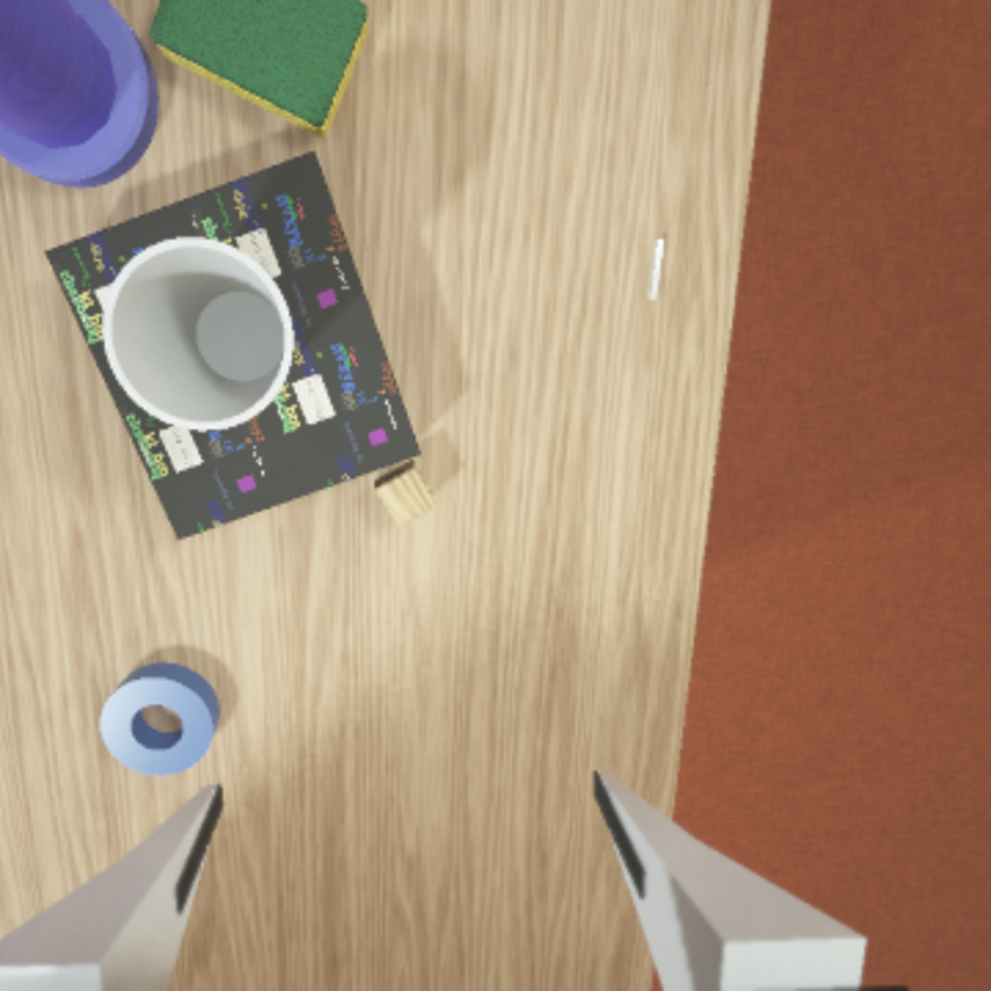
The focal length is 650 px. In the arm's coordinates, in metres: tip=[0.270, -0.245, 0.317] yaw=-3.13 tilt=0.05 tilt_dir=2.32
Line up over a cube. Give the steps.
Cube: pixel (406, 494)
Going straight down, the gripper lands at: (387, 494)
Offset right in the image: about 0.010 m
Offset up in the image: about 0.000 m
Image right, in the arm's axes = (cos(yaw), sin(yaw)) = (cos(-3.13), sin(-3.13)) = (-1.000, -0.012)
Image up, in the arm's axes = (-sin(yaw), cos(yaw)) = (0.012, -1.000)
Move = offset right * image right + offset up * image up = 0.010 * (-1.000, -0.012) + 0.000 * (0.012, -1.000) = (-0.010, 0.000) m
Goal = tip + move = (0.270, -0.245) + (-0.010, 0.000) = (0.260, -0.245) m
Distance to move = sqrt((-0.010)^2 + 0.000^2) = 0.010 m
Lined up before moving (within 0.02 m)? 0.010 < 0.02, so yes
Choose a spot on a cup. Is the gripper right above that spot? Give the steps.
Cup: pixel (196, 334)
Going straight down, the gripper lands at: (387, 494)
Offset right in the image: about -0.091 m
Offset up in the image: about 0.089 m
Image right, in the arm's axes = (cos(yaw), sin(yaw)) = (cos(-3.13), sin(-3.13)) = (-1.000, -0.012)
Image up, in the arm's axes = (-sin(yaw), cos(yaw)) = (0.012, -1.000)
Move = offset right * image right + offset up * image up = -0.091 * (-1.000, -0.012) + 0.089 * (0.012, -1.000) = (0.092, -0.088) m
Goal = tip + move = (0.270, -0.245) + (0.092, -0.088) = (0.362, -0.333) m
Distance to move = sqrt(0.092^2 + (-0.088)^2) = 0.127 m
Lined up (within 0.02 m)? 0.127 >= 0.02, so no
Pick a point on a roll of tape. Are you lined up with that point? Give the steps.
Roll of tape: pixel (152, 741)
Going straight down, the gripper lands at: (387, 494)
Offset right in the image: about -0.152 m
Offset up in the image: about -0.158 m
Image right, in the arm's axes = (cos(yaw), sin(yaw)) = (cos(-3.13), sin(-3.13)) = (-1.000, -0.012)
Image up, in the arm's axes = (-sin(yaw), cos(yaw)) = (0.012, -1.000)
Move = offset right * image right + offset up * image up = -0.152 * (-1.000, -0.012) + (-0.158) * (0.012, -1.000) = (0.150, 0.160) m
Goal = tip + move = (0.270, -0.245) + (0.150, 0.160) = (0.420, -0.085) m
Distance to move = sqrt(0.150^2 + 0.160^2) = 0.219 m
Lined up (within 0.02 m)? 0.219 >= 0.02, so no
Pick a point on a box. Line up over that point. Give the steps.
Box: pixel (328, 375)
Going straight down, the gripper lands at: (387, 494)
Offset right in the image: about -0.028 m
Offset up in the image: about 0.067 m
Image right, in the arm's axes = (cos(yaw), sin(yaw)) = (cos(-3.13), sin(-3.13)) = (-1.000, -0.012)
Image up, in the arm's axes = (-sin(yaw), cos(yaw)) = (0.012, -1.000)
Move = offset right * image right + offset up * image up = -0.028 * (-1.000, -0.012) + 0.067 * (0.012, -1.000) = (0.029, -0.067) m
Goal = tip + move = (0.270, -0.245) + (0.029, -0.067) = (0.299, -0.312) m
Distance to move = sqrt(0.029^2 + (-0.067)^2) = 0.073 m
Lined up before moving (within 0.02 m)? 0.073 >= 0.02, so no
